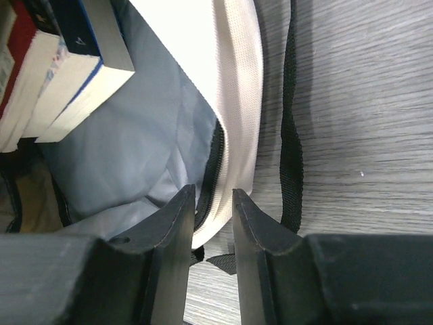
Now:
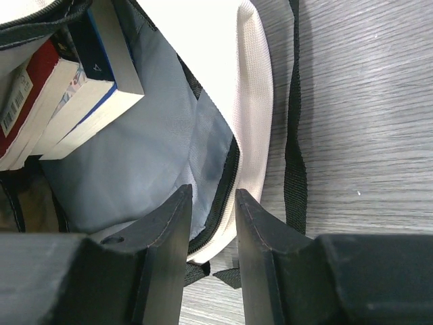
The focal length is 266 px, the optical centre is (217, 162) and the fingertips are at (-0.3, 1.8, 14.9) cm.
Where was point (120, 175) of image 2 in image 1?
[113, 157]
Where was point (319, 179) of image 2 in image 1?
[318, 158]
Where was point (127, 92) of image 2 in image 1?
[116, 68]
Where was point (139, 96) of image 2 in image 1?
[129, 73]
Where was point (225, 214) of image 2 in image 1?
[215, 198]
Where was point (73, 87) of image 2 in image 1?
[56, 63]
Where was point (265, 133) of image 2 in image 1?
[254, 110]
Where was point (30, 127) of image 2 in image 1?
[16, 108]
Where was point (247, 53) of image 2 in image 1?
[230, 13]
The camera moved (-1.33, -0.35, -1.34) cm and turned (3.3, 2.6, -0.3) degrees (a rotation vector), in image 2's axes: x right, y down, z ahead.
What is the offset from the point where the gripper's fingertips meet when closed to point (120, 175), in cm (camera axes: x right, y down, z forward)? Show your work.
Same point in image 1: (113, 157)
Lens distortion: small
Corrected for the turn = (113, 157) rotated by (-3.3, -2.6, 0.3) degrees = (99, 172)
Disparity in x = 99 - 120 = -21 px
Pixels from centre = 99 - 217 = -118 px
Depth = (focal length * move right - pixels from centre * move ahead) / disparity = (266 * (-1.33) - (-118) * (-1.34)) / (-21) = (-353.78 - 158.12) / (-21) = -511.9 / (-21) = 24.4 cm
Right of the camera = (x - centre x) * depth / focal length = (120 - 217) * 24.4 / 266 = -8.9 cm
Down from the camera = (y - centre y) * depth / focal length = (175 - 162) * 24.4 / 266 = 1.2 cm
From the fingertips = (right, down, depth) - fingertips = (-8.9, 1.2, 24.4) - (-0.3, 1.8, 14.9) = (-8.6, -0.6, 9.5) cm
Between the fingers? no
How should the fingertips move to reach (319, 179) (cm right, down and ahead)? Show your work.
Same point in image 1: (318, 158)
Lens distortion: small
Corrected for the turn = (318, 158) rotated by (-3.3, -2.6, 0.3) degrees = (304, 174)
Disparity in x = 304 - 319 = -15 px
Pixels from centre = 304 - 217 = 87 px
Depth = (focal length * move right - pixels from centre * move ahead) / disparity = (266 * (-1.33) - 87 * (-1.34)) / (-15) = (-353.78 - (-116.58)) / (-15) = -237.2 / (-15) = 15.8 cm
Right of the camera = (x - centre x) * depth / focal length = (319 - 217) * 15.8 / 266 = 6.1 cm
Down from the camera = (y - centre y) * depth / focal length = (179 - 162) * 15.8 / 266 = 1.0 cm
From the fingertips = (right, down, depth) - fingertips = (6.1, 1.0, 15.8) - (-0.3, 1.8, 14.9) = (6.4, -0.8, 0.9) cm
Between the fingers? no
